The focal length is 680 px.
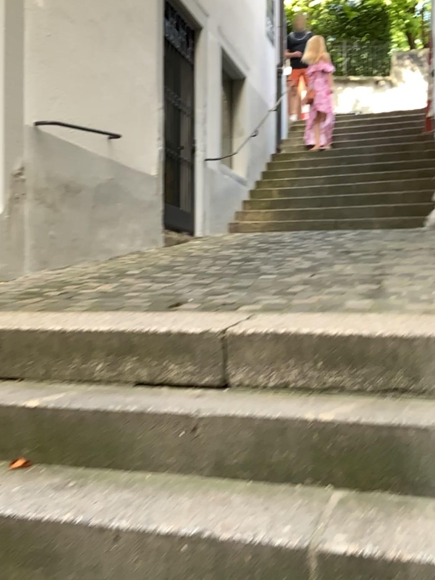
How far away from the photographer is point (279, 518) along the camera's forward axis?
1.39m

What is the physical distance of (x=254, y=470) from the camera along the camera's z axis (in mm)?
1612

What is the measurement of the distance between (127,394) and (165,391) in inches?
4.0

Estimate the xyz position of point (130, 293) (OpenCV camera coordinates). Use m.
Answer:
(-0.37, 0.01, 2.90)

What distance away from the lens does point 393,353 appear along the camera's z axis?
175cm

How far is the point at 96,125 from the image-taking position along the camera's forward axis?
4685 millimetres

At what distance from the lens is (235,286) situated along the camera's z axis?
284 centimetres

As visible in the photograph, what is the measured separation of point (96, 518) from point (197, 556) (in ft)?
0.79

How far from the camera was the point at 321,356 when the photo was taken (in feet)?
5.93

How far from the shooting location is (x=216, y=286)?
2.87 m

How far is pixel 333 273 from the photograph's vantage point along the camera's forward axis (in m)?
3.05

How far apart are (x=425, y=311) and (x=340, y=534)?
88 cm

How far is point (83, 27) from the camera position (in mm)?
4539

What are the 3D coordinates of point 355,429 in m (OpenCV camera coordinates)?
(0.31, 0.31, 1.52)

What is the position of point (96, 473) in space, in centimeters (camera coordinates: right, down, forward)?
(-30, 46, 170)

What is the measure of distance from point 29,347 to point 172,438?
0.68 meters
